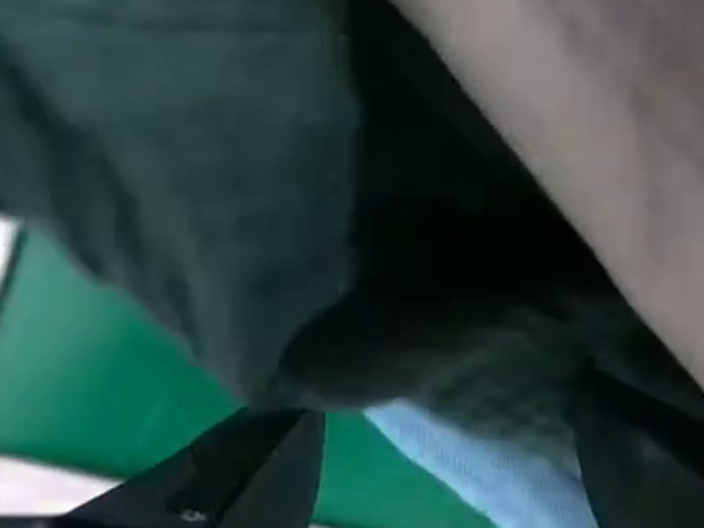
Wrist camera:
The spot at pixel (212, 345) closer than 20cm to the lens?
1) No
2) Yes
2) Yes
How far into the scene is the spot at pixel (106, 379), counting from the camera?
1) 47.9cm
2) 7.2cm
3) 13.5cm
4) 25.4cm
3) 13.5cm
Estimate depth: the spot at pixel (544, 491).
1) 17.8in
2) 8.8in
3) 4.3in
3) 4.3in
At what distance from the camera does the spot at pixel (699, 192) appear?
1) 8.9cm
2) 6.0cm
2) 6.0cm
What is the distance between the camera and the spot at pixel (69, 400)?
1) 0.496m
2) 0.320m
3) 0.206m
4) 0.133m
4) 0.133m
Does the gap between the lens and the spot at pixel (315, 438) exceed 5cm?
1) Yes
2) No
1) Yes
